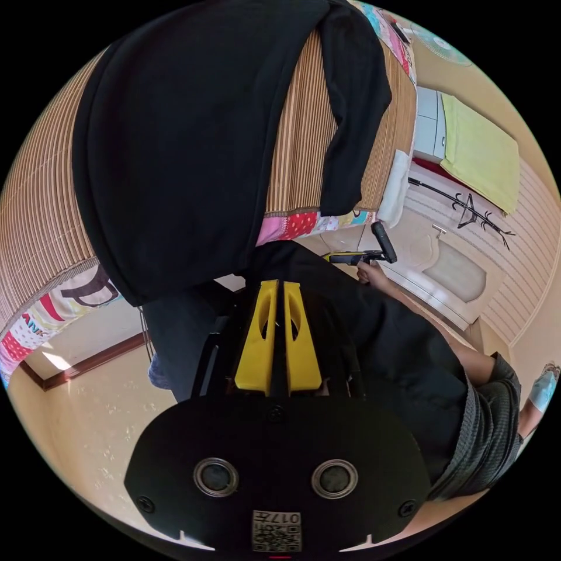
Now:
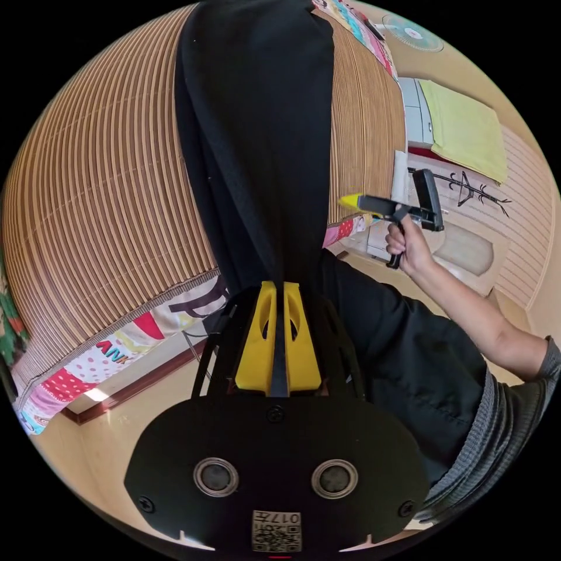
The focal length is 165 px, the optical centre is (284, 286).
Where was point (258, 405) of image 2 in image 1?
on the gripper
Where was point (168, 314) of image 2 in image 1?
moved
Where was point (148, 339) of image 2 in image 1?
moved
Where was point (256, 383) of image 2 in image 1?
on the gripper
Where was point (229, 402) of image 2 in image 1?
on the gripper
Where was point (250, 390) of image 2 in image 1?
on the gripper
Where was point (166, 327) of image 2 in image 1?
moved
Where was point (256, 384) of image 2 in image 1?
on the gripper
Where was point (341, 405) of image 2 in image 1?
on the gripper
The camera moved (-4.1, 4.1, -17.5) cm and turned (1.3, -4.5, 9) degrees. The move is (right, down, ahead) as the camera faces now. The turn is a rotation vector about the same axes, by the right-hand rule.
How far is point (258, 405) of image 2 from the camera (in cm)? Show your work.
Same point in image 1: it moves with the camera, so can't triangulate
Estimated depth ≈ 4.8 cm
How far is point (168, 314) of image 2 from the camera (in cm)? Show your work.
Same point in image 1: it moved, so can't triangulate
Estimated depth ≈ 19.7 cm
